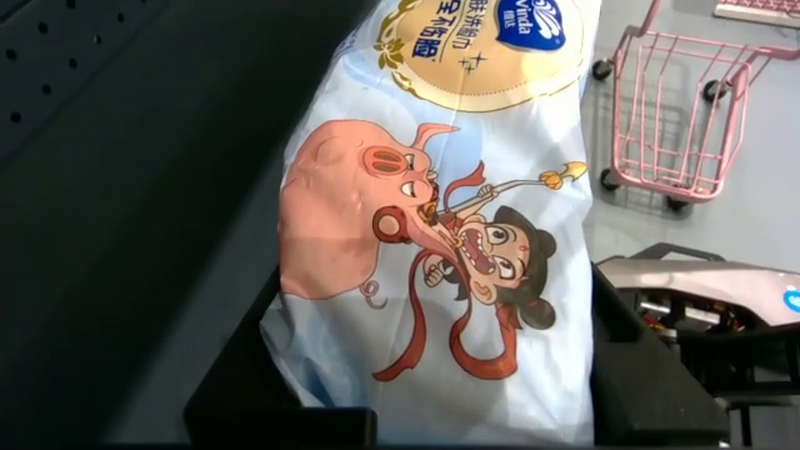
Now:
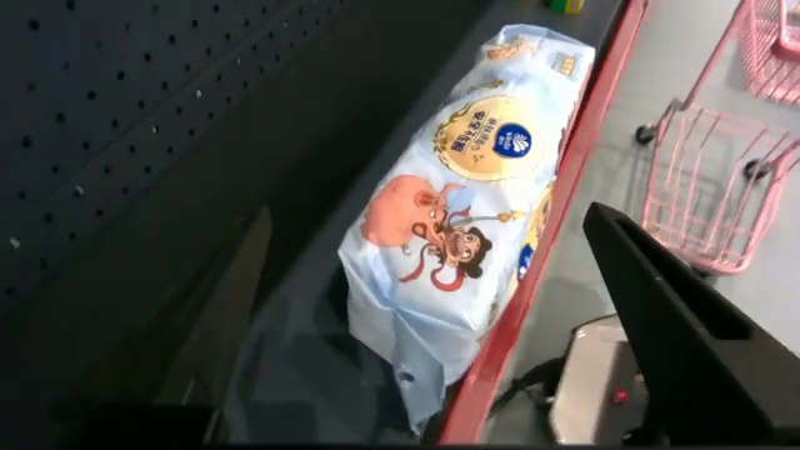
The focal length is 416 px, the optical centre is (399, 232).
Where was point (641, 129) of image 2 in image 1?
[597, 64]
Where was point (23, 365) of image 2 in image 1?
out of view
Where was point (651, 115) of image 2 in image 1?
[604, 49]
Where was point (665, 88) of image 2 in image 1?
[616, 17]
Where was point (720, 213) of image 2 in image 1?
[688, 140]
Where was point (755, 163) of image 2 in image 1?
[714, 83]
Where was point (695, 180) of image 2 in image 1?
[659, 110]
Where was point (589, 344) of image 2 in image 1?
hidden
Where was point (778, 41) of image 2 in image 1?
out of view
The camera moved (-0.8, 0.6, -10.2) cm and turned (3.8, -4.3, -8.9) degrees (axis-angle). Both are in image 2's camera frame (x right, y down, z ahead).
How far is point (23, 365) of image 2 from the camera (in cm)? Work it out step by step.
Same point in image 1: out of view, so can't triangulate
Depth: about 27.7 cm
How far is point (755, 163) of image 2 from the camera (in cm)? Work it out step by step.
Same point in image 1: (714, 83)
Lens distortion: small
Without the rotation = (714, 83) rotated by (-3.8, 4.3, 8.9) degrees = (778, 160)
Shift in x = 778 - 755 = 23 px
Pixels from centre = 778 - 399 = 379 px
Depth = (focal length * move right - pixels from centre * move ahead) / shift = (416 * (-0.8) - 379 * (-10.2)) / 23 = (-332.8 - (-3865.8)) / 23 = 3533 / 23 = 153.6 cm
